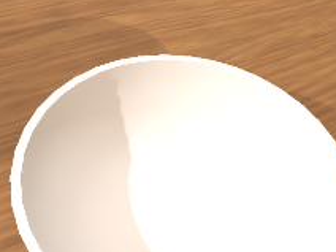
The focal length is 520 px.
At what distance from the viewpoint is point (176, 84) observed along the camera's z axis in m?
0.220

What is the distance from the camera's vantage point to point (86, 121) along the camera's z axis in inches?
8.10

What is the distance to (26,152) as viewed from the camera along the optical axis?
0.573 feet

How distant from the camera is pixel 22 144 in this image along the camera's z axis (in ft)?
0.574

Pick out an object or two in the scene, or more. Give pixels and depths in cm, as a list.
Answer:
- bowl (184,197): 20.5 cm

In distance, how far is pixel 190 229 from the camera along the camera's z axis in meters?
0.196
